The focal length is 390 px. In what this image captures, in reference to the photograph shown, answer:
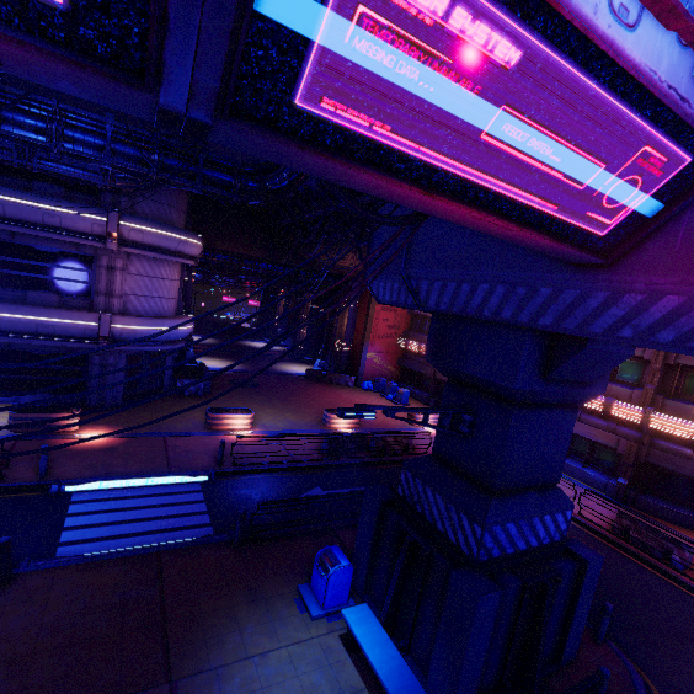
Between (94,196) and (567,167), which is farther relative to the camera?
(94,196)

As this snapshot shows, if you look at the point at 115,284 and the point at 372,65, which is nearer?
the point at 372,65

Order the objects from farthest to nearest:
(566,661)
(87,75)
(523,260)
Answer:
(566,661) > (523,260) > (87,75)

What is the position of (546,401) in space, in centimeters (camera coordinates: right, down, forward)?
(402, 111, 773)

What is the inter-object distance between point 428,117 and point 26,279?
840 inches

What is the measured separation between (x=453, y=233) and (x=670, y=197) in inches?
145

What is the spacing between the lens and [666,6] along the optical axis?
2.46 m

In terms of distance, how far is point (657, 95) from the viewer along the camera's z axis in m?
3.04

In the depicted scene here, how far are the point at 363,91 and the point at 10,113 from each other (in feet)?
42.7

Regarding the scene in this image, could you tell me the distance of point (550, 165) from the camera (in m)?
3.53

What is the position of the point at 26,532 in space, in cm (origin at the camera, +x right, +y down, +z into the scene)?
(-855, 497, 1071)

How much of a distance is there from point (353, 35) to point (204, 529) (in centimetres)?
1278

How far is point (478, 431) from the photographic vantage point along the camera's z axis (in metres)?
8.16

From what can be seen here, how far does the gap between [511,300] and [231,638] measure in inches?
346

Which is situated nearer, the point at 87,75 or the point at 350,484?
the point at 87,75

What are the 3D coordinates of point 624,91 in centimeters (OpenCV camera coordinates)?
(218, -200, 308)

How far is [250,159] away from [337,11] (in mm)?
17622

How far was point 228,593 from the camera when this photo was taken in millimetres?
9335

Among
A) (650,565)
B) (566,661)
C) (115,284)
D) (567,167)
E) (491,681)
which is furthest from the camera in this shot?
(115,284)

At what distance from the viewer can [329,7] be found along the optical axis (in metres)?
2.32

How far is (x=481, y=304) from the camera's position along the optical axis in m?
7.34

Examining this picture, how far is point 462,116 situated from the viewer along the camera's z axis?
9.83 feet

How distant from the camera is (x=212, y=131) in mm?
2811
